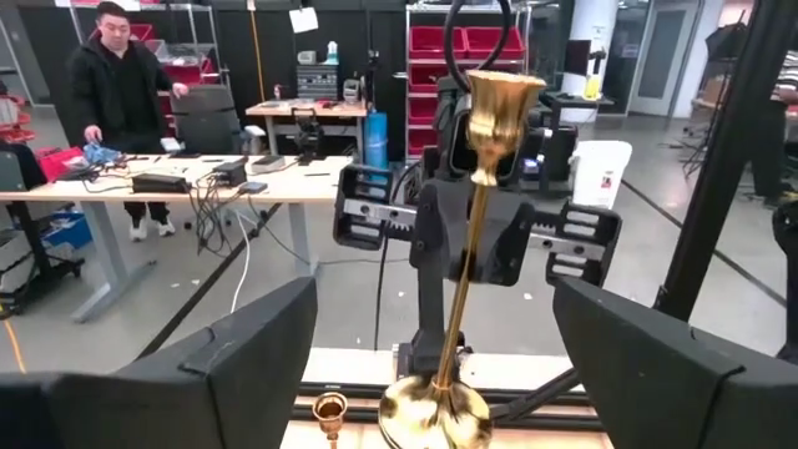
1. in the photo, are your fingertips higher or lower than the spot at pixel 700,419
Higher.
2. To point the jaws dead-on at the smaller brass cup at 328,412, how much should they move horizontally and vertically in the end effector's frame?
84 mm left, 253 mm down.
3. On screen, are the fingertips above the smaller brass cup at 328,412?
Yes.
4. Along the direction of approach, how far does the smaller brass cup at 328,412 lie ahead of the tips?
216 mm.
